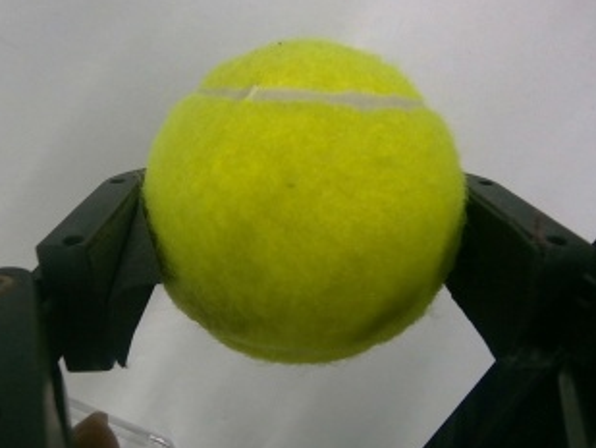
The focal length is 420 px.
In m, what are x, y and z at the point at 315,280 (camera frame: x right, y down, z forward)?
(0.003, 0.010, 0.073)

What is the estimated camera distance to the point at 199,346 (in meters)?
0.20

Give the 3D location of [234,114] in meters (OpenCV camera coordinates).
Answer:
(-0.012, -0.020, 0.076)

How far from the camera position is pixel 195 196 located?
2.95 inches

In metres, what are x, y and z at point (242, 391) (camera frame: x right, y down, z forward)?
(-0.029, 0.085, 0.211)

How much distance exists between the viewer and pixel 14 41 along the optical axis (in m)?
0.15

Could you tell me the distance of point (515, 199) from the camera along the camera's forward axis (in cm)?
9.4

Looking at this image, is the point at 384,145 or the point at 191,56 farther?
the point at 191,56

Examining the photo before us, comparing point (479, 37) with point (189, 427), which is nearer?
point (479, 37)

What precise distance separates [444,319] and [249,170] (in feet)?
0.59

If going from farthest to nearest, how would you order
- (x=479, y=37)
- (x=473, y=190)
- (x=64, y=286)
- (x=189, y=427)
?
(x=189, y=427)
(x=479, y=37)
(x=473, y=190)
(x=64, y=286)

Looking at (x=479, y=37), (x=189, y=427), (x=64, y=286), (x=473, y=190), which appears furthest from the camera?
(x=189, y=427)

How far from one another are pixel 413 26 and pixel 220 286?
15.3cm

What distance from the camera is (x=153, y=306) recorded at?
0.625 ft

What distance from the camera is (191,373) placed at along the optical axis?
20.3cm

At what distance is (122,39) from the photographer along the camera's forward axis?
158 mm

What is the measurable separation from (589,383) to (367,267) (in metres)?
0.04

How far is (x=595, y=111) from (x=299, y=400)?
0.20 metres

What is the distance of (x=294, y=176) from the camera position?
0.07m

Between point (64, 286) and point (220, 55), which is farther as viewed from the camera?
point (220, 55)

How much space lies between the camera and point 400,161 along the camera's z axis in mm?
76

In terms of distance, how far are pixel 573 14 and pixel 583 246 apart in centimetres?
16.4

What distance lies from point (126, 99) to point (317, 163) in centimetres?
12.3
